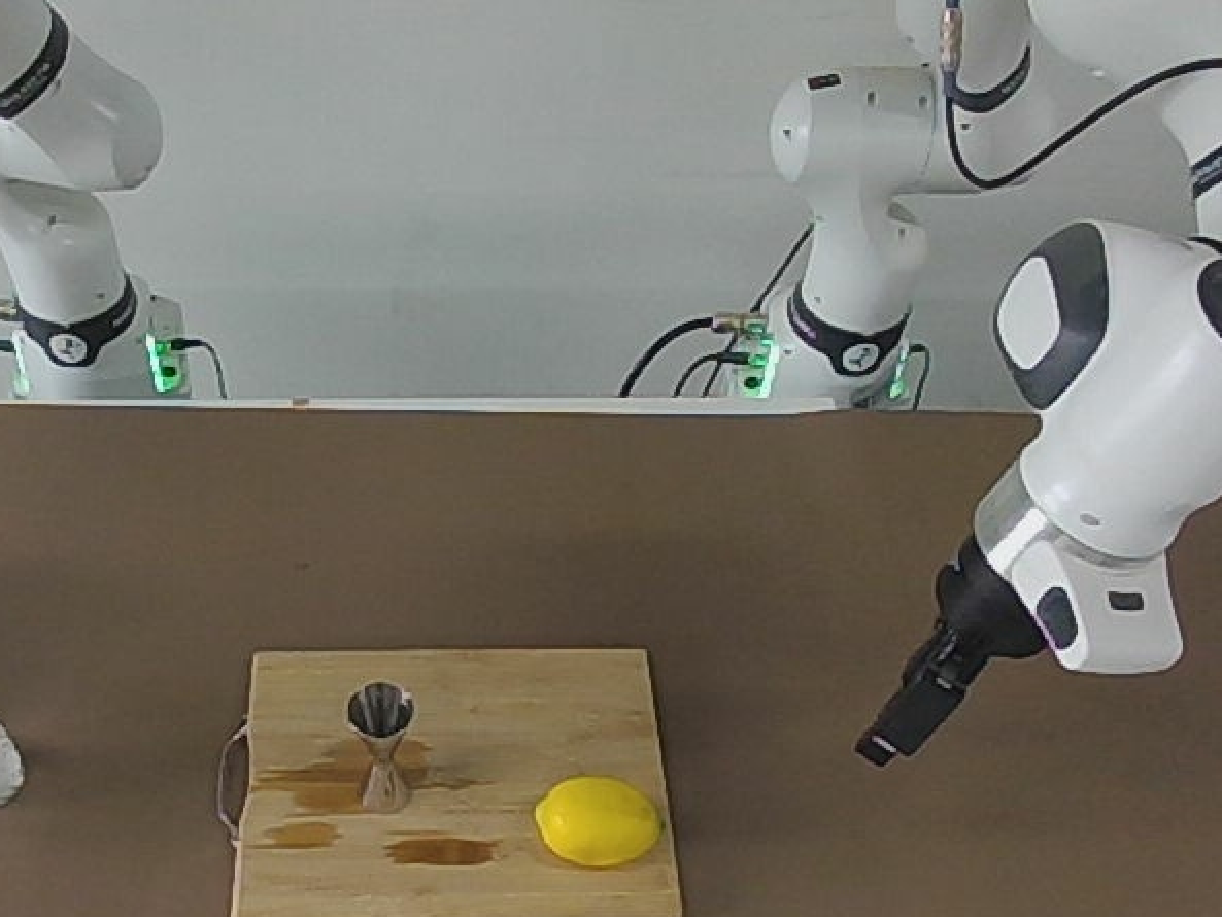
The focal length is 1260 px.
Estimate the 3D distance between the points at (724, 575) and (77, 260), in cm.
68.6
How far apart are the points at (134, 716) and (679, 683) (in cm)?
45.3
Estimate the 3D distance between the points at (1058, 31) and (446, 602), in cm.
60.4
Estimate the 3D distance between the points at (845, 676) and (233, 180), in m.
1.143
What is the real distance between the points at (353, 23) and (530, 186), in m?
0.334
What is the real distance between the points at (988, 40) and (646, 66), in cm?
68.9
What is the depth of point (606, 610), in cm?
110.5
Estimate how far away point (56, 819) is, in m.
0.980
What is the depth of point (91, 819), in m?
0.982
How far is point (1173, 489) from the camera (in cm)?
61.0
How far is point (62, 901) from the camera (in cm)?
94.2
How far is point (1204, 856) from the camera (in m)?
0.974
